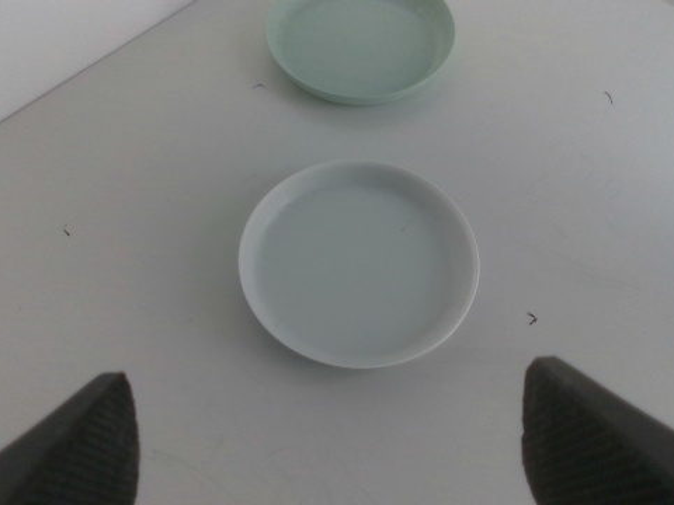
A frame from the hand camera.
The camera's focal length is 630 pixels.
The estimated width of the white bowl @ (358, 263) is 0.191 m.
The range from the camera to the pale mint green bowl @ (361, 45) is 0.683 m.
